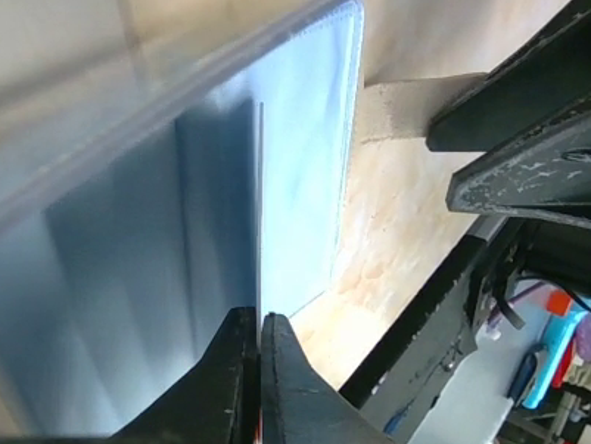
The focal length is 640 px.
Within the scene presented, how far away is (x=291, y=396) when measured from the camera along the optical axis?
0.301ft

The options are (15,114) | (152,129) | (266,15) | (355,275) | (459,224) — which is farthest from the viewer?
(459,224)

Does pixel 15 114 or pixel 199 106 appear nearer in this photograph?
pixel 15 114

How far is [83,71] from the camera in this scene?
0.116 meters

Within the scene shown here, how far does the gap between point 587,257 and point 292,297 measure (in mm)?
345

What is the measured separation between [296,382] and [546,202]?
137 mm

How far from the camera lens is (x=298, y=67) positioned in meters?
0.160

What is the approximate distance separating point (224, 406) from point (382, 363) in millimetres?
283

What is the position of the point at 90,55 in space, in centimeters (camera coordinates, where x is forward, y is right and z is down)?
(11.6, -3.8, -3.1)

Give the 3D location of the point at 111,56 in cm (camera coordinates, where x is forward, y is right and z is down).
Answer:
(12.0, -3.5, -3.1)

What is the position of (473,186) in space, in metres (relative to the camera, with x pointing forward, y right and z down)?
(0.199, 0.054, -0.011)

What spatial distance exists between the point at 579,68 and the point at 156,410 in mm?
179

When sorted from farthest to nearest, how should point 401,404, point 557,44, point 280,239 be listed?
point 401,404 > point 557,44 > point 280,239

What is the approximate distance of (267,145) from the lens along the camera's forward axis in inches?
6.31

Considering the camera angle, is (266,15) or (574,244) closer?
(266,15)

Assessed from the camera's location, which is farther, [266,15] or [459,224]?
[459,224]

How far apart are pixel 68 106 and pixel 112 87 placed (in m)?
0.011

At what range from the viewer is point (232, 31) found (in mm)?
148

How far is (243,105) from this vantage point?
0.148 metres

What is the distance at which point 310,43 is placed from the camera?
16.0cm

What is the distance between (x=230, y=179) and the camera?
154 mm

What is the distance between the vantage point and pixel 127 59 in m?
0.124

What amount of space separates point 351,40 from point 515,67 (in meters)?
0.064
